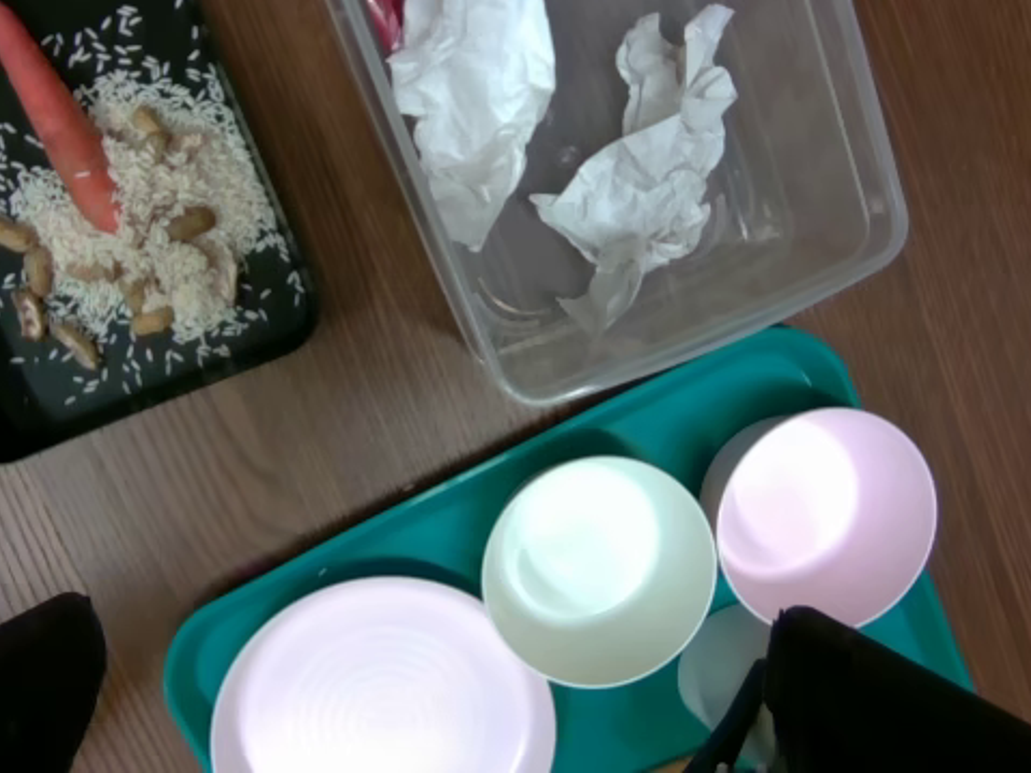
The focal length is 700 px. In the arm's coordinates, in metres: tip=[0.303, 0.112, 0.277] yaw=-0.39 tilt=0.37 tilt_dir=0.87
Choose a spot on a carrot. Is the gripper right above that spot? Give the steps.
Carrot: pixel (63, 128)
Going straight down, the gripper lands at: (372, 392)
Offset right in the image ≈ -0.144 m
Offset up in the image ≈ 0.126 m
Image right, in the arm's axes = (cos(yaw), sin(yaw)) = (cos(-0.39), sin(-0.39)) = (0.925, -0.380)
Image up, in the arm's axes = (-sin(yaw), cos(yaw)) = (0.380, 0.925)
Move = offset right * image right + offset up * image up = -0.144 * (0.925, -0.380) + 0.126 * (0.380, 0.925) = (-0.085, 0.171) m
Target = tip + move = (0.303, 0.112) + (-0.085, 0.171) = (0.218, 0.283) m
Length of the move = sqrt((-0.085)^2 + 0.171^2) = 0.191 m
Lined up (within 0.02 m)? 0.191 >= 0.02, so no
